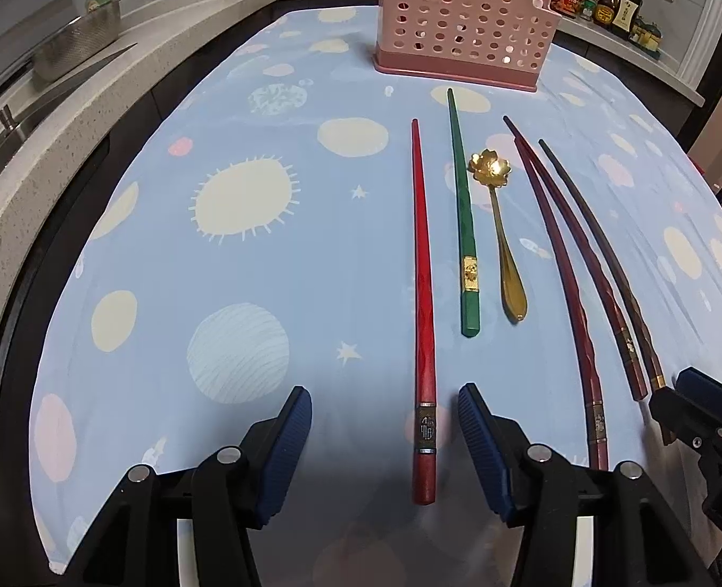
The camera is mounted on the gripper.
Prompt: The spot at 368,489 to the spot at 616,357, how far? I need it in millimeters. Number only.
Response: 137

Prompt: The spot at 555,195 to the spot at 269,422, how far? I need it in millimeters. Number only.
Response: 210

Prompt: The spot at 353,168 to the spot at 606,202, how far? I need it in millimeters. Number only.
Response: 187

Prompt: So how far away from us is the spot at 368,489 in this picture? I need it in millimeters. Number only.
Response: 106

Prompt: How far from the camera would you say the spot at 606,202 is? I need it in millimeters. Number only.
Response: 188

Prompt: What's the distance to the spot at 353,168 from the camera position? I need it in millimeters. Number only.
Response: 190

